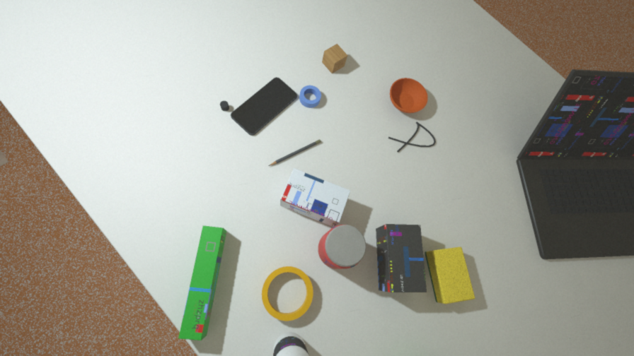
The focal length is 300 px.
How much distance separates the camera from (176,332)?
136.4 cm

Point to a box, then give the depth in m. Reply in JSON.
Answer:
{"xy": [315, 198], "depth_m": 0.601}

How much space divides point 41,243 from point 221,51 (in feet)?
4.51

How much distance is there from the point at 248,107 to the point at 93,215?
15.09 inches

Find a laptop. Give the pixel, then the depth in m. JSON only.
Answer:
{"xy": [583, 168], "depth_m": 0.761}

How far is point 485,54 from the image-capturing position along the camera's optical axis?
2.787 ft

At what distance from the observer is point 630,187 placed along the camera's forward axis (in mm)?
760

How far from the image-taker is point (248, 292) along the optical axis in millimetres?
592

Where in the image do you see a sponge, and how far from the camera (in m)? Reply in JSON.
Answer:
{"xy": [449, 275], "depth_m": 0.613}

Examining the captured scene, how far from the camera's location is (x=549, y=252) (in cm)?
68.2

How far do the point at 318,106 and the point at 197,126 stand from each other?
0.28 metres

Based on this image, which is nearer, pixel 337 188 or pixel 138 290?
pixel 337 188

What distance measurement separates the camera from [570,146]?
2.411ft

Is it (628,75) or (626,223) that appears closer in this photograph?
(628,75)

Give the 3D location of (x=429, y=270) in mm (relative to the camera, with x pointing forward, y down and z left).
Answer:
(643, 196, -239)

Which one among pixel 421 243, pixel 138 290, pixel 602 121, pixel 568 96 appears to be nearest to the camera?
pixel 421 243

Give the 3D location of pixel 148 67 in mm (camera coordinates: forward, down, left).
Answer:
(710, -259, 393)

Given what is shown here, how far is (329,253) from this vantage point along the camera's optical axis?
537 millimetres

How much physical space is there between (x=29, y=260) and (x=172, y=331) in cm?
72.7

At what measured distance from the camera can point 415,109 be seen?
74.9cm
